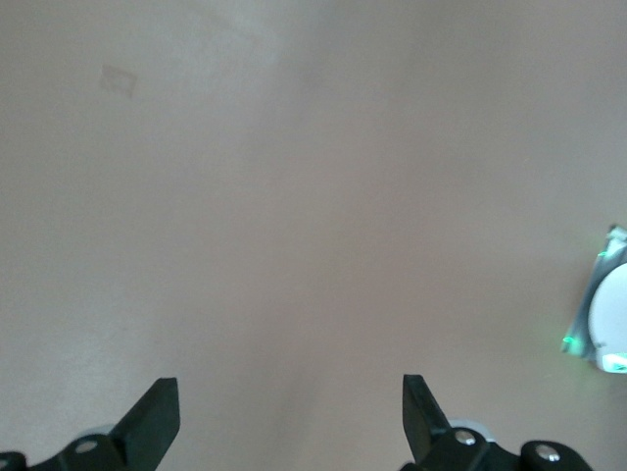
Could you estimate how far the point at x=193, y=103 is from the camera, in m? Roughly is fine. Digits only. 0.37
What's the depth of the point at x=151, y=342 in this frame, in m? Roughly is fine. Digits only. 0.38
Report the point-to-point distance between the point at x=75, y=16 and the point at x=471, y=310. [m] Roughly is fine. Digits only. 0.52
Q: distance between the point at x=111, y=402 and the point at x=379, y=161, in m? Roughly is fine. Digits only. 0.37
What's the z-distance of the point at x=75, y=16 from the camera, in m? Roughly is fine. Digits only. 0.33
